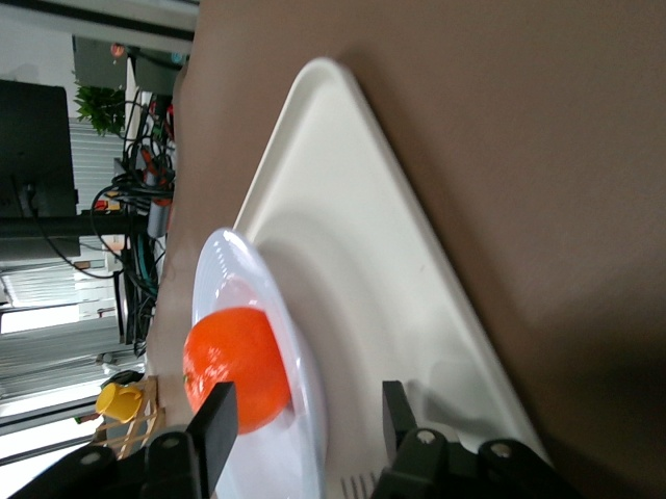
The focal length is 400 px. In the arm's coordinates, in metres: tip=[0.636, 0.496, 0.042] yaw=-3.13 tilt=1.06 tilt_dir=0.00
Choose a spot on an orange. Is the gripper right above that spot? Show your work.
Orange: pixel (233, 364)
Where the gripper would land: (377, 379)
Gap right in the picture: about -0.067 m
Gap up in the picture: about -0.006 m (as if seen from straight overhead; perspective puts the point's pixel above the landing spot)
Picture right, in the arm's axes = (cos(yaw), sin(yaw)) = (cos(-3.13), sin(-3.13)) = (-1.000, -0.012)
Picture up, in the arm's axes = (-sin(yaw), cos(yaw)) = (0.012, -1.000)
Move = gap right * picture right + gap up * picture up = -0.067 * (-1.000, -0.012) + (-0.006) * (0.012, -1.000) = (0.067, 0.007) m
Target = tip + move = (0.636, 0.496) + (0.067, 0.007) = (0.703, 0.503) m
Length of the move = sqrt(0.067^2 + 0.007^2) = 0.067 m
Lined up (within 0.02 m)? 0.067 >= 0.02, so no
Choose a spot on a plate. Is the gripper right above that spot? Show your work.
Plate: pixel (239, 261)
Where the gripper would land: (377, 379)
Gap right in the picture: about -0.092 m
Gap up in the picture: about 0.046 m
Picture right, in the arm's axes = (cos(yaw), sin(yaw)) = (cos(-3.13), sin(-3.13)) = (-1.000, -0.012)
Picture up, in the arm's axes = (-sin(yaw), cos(yaw)) = (0.012, -1.000)
Move = gap right * picture right + gap up * picture up = -0.092 * (-1.000, -0.012) + 0.046 * (0.012, -1.000) = (0.093, -0.045) m
Target = tip + move = (0.636, 0.496) + (0.093, -0.045) = (0.729, 0.451) m
Length of the move = sqrt(0.093^2 + (-0.045)^2) = 0.103 m
Lined up (within 0.02 m)? 0.103 >= 0.02, so no
